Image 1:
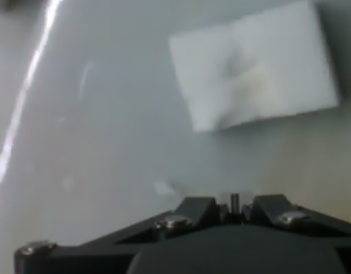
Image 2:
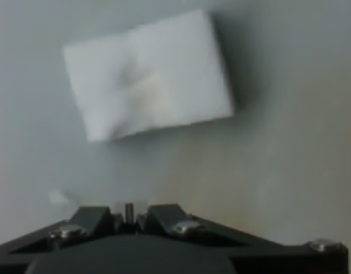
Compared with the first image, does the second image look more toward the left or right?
right
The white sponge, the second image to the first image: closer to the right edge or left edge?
right edge
